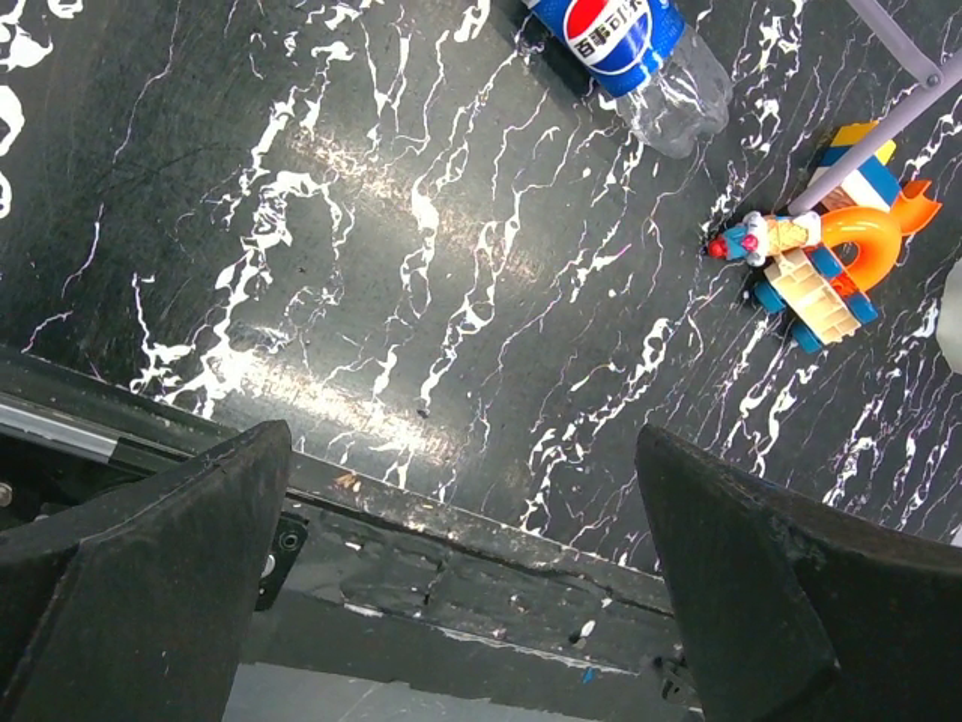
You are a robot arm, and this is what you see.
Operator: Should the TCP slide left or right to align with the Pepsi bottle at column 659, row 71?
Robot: right
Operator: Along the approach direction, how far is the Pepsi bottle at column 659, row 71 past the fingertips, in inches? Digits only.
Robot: 11.2
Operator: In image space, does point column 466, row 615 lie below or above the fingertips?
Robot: below
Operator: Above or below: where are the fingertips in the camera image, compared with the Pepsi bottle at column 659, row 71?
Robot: below
